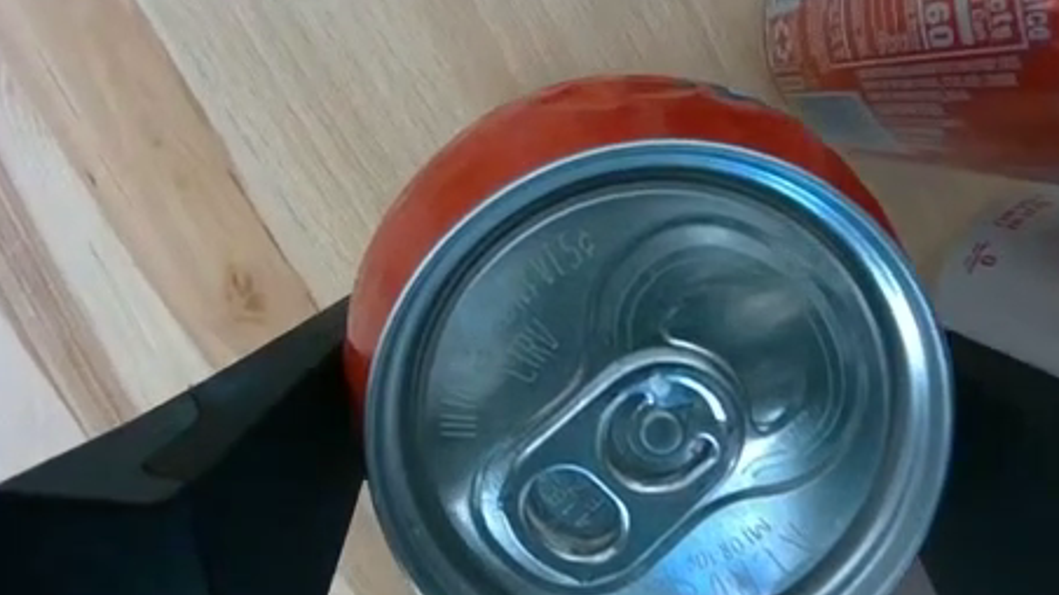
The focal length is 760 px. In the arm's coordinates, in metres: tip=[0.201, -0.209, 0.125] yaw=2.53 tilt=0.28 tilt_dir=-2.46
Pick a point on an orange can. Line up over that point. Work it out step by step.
Orange can: pixel (647, 390)
Going straight down, the gripper lands at: (617, 329)
Error right in the picture ~ -0.002 m
Error up in the picture ~ 0.001 m
Picture right, in the arm's axes = (cos(yaw), sin(yaw)) = (cos(2.53), sin(2.53)) = (-0.819, 0.574)
Picture up, in the arm's axes = (-sin(yaw), cos(yaw)) = (-0.574, -0.819)
Move = error right * picture right + error up * picture up = -0.002 * (-0.819, 0.574) + 0.001 * (-0.574, -0.819) = (0.001, -0.002) m
Target = tip + move = (0.201, -0.209) + (0.001, -0.002) = (0.202, -0.211) m
Distance to move = sqrt(0.001**2 + (-0.002)**2) = 0.002 m
Lined up to begin with (within 0.02 m)? 0.002 < 0.02, so yes
